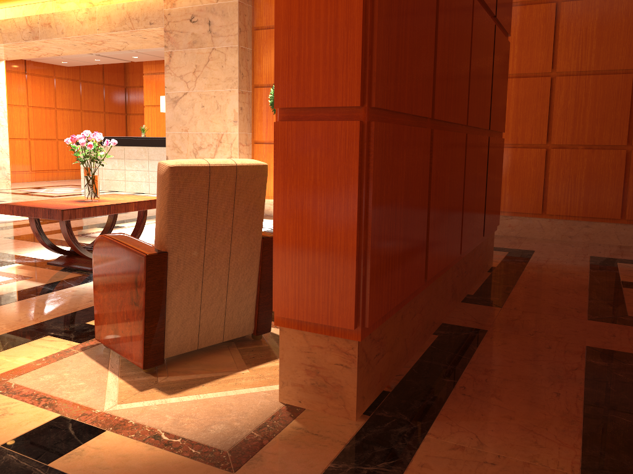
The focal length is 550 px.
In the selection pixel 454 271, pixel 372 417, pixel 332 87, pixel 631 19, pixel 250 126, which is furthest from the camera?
pixel 250 126

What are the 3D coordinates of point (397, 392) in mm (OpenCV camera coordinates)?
(344, 754, 2319)

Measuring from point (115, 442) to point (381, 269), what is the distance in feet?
3.70

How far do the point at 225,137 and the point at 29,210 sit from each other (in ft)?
12.8

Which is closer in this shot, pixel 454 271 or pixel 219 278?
pixel 219 278

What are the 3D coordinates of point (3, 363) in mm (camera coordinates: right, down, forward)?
(-1459, 694, 2552)

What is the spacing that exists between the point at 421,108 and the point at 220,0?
6.03 m

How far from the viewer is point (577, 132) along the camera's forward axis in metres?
6.08

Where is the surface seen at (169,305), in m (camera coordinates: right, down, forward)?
(-0.66, 0.40, 2.45)

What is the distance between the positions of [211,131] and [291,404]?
6.21 metres

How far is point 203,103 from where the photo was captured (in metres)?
7.92

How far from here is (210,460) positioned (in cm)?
180

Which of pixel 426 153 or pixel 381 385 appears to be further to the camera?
pixel 426 153

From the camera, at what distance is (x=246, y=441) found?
1.92 meters

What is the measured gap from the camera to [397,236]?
224 cm

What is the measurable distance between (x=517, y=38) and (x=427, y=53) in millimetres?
4406

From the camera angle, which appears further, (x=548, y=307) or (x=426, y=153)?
(x=548, y=307)

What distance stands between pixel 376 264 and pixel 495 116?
2.62m

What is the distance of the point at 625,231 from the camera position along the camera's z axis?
600 cm

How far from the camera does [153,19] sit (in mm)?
8175

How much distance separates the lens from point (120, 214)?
25.9ft

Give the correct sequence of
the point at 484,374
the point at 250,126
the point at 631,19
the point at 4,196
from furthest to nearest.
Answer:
the point at 4,196, the point at 250,126, the point at 631,19, the point at 484,374

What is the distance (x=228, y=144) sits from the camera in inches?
307
